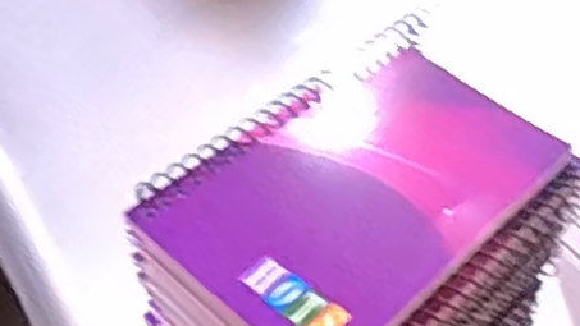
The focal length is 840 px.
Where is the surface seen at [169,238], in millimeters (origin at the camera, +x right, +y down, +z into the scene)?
(-35, 22, 250)

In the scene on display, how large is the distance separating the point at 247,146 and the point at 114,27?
1.484 feet

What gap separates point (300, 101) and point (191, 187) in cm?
5.4

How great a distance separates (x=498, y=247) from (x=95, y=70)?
0.494 m

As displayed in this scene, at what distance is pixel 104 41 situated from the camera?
27.28 inches

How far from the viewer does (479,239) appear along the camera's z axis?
261 mm

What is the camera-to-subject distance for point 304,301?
236mm

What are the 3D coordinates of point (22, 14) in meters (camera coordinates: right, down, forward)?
(-0.224, -0.124, 0.711)

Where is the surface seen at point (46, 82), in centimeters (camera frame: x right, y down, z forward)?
(-19.6, -6.5, 68.7)

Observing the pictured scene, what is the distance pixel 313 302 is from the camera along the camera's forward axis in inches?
9.28

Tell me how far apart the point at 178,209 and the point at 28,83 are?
47.7cm

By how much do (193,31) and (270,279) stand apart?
1.667 feet

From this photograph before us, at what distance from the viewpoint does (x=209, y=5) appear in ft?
2.397

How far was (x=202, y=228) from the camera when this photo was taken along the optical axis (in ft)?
0.828

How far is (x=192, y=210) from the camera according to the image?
0.836 feet

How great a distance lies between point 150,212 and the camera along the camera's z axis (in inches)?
9.94

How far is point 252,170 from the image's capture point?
0.881 feet

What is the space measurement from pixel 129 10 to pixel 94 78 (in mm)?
64
